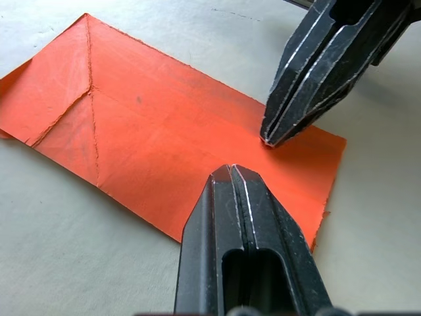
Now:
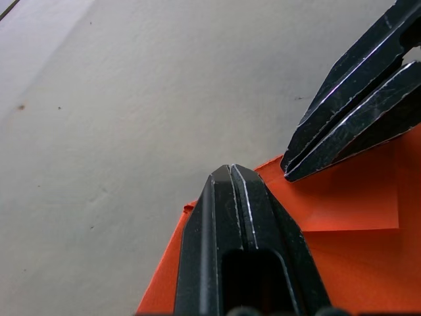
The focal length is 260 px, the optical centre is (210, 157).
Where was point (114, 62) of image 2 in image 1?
out of view
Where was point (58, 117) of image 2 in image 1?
out of view
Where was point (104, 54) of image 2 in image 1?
out of view
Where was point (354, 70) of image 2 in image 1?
moved
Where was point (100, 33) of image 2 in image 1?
out of view
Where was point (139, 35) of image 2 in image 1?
out of view
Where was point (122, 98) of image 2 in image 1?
out of view
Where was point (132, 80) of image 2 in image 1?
out of view
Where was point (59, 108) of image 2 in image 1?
out of view
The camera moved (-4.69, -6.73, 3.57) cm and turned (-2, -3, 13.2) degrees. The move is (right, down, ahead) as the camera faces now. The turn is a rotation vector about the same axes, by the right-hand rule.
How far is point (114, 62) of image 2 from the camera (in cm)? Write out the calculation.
Same point in image 1: out of view, so can't triangulate
Depth by eye ≈ 14.4 cm
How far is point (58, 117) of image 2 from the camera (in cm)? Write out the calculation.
Same point in image 1: out of view, so can't triangulate
Depth by eye ≈ 13.1 cm
